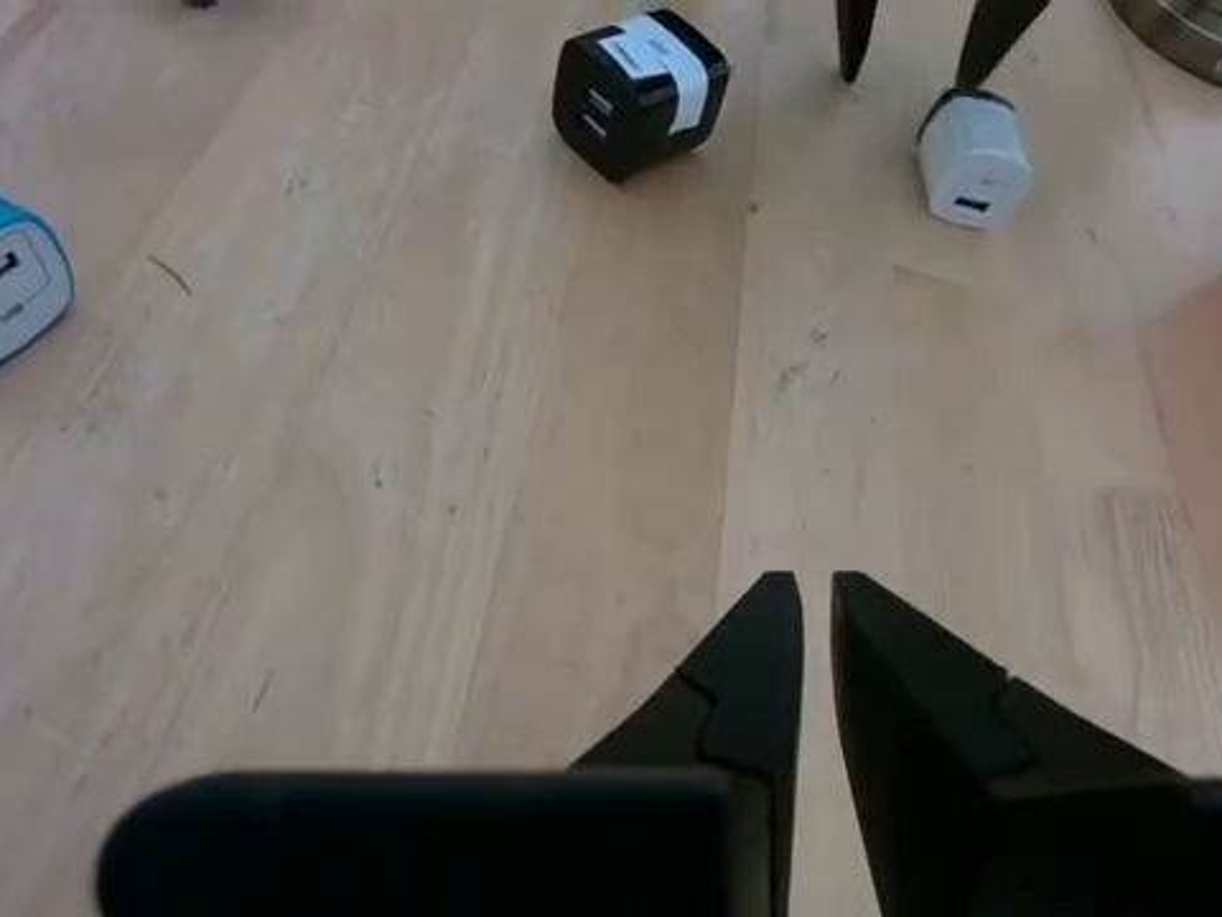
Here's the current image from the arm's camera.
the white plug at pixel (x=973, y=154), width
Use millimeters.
33 mm

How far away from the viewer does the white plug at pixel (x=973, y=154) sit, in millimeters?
265 mm

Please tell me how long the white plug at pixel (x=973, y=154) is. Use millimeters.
48 mm

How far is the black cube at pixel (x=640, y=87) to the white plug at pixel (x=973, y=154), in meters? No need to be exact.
0.11 m

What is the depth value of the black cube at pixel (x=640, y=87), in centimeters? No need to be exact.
22 cm

